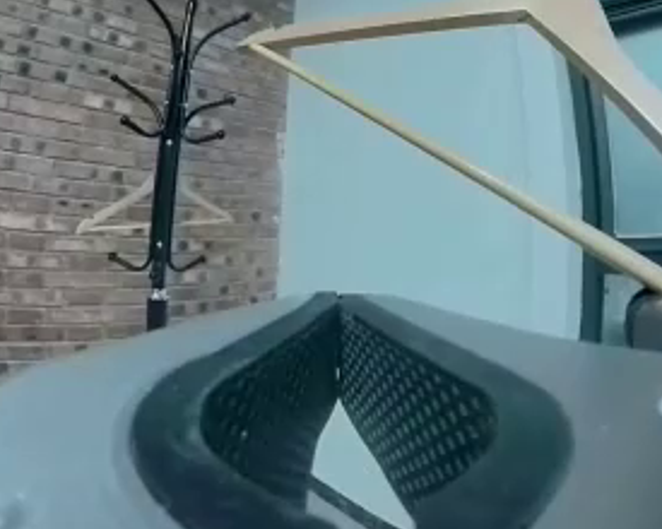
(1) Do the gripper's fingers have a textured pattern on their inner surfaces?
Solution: Yes, they do
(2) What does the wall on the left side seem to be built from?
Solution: Brick
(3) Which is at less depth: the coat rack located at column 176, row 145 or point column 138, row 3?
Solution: The coat rack located at column 176, row 145
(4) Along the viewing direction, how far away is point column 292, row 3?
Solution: 54.1 inches
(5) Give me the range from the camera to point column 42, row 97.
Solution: 33.0 inches
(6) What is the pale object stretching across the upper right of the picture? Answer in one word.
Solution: Hanger
